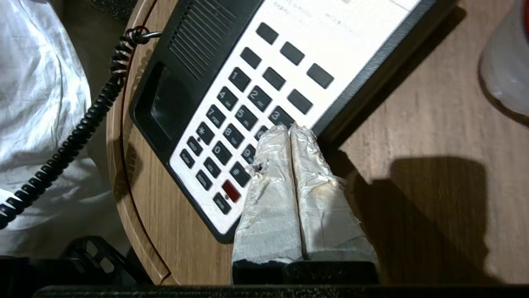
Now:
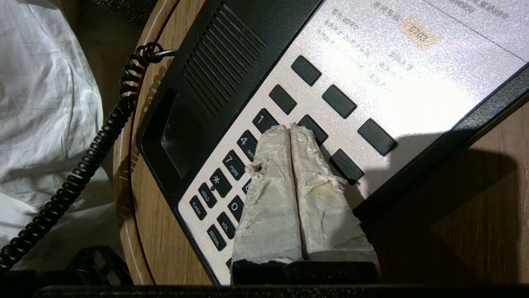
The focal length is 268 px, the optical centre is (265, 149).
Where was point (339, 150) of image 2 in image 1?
[294, 90]
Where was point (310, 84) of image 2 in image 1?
[271, 43]
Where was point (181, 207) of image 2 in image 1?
[172, 161]
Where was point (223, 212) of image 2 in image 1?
[209, 157]
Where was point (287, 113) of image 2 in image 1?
[254, 68]
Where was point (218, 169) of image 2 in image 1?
[202, 122]
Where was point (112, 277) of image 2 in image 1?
[105, 264]
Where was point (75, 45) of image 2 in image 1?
[64, 37]
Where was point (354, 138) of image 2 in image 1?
[304, 79]
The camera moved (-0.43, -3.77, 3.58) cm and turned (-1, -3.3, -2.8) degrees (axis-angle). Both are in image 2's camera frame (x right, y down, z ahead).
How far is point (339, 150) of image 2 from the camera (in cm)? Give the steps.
Match in image 1: (294, 90)
Lens distortion: small
With the camera's turn undone = (294, 90) rotated by (1, 3.3, 2.8) degrees = (313, 86)
Shift in y = 86 - 150 = -64 px
Pixels from centre = 86 - 149 = -63 px
Depth = (focal length * move down - pixels from centre * move ahead) / shift = (268 * (-3.77) - (-63) * 3.58) / (-64) = (-1010.36 - (-225.54)) / (-64) = -784.82 / (-64) = 12.3 cm
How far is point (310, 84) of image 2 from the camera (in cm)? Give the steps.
Match in image 1: (271, 43)
Lens distortion: small
With the camera's turn undone = (271, 43) rotated by (1, 3.3, 2.8) degrees = (292, 38)
Shift in y = 38 - 84 = -46 px
Pixels from centre = 38 - 149 = -111 px
Depth = (focal length * move down - pixels from centre * move ahead) / shift = (268 * (-3.77) - (-111) * 3.58) / (-46) = (-1010.36 - (-397.38)) / (-46) = -612.98 / (-46) = 13.3 cm
